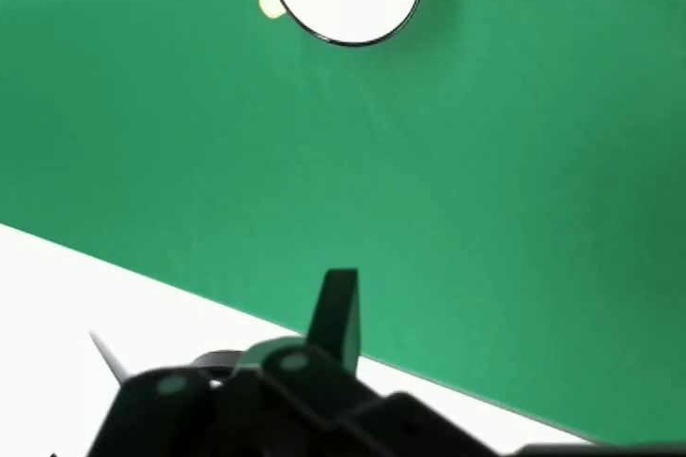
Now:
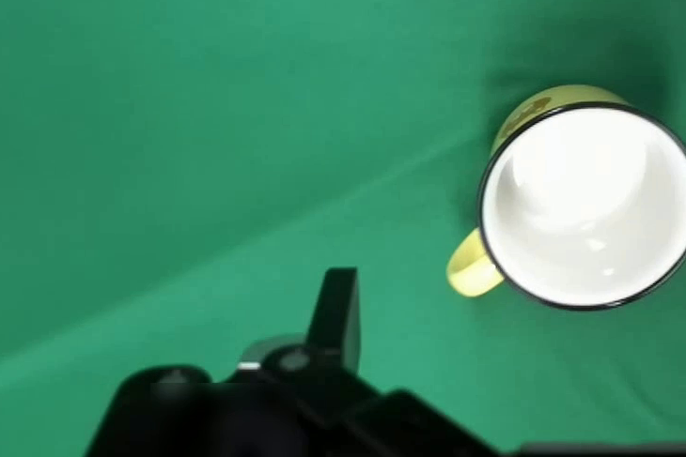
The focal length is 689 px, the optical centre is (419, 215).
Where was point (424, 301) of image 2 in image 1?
[258, 24]
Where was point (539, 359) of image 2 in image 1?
[340, 92]
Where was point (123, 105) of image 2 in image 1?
out of view
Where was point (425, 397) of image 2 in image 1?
[254, 102]
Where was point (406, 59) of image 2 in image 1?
out of view
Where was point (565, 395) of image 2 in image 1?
[356, 125]
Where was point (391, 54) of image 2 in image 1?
out of view
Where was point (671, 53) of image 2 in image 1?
out of view
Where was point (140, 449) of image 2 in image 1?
on the gripper
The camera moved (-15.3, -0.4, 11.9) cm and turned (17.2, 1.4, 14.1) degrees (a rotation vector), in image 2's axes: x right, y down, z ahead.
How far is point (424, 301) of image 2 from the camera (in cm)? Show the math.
Match in image 1: (258, 24)
Lens distortion: small
Corrected for the turn = (258, 24) rotated by (-17.2, -1.4, -14.1) degrees = (229, 279)
Shift in x = 229 - 424 = -195 px
Pixels from centre = 229 - 419 = -190 px
Depth = (focal length * move right - pixels from centre * move ahead) / shift = (689 * (-15.3) - (-190) * 11.9) / (-195) = (-10541.7 - (-2261)) / (-195) = -8280.7 / (-195) = 42.5 cm
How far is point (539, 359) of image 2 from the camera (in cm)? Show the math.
Match in image 1: (340, 92)
Lens distortion: small
Corrected for the turn = (340, 92) rotated by (-17.2, -1.4, -14.1) degrees = (321, 324)
Shift in x = 321 - 539 = -218 px
Pixels from centre = 321 - 419 = -98 px
Depth = (focal length * move right - pixels from centre * move ahead) / shift = (689 * (-15.3) - (-98) * 11.9) / (-218) = (-10541.7 - (-1166.2)) / (-218) = -9375.5 / (-218) = 43.0 cm
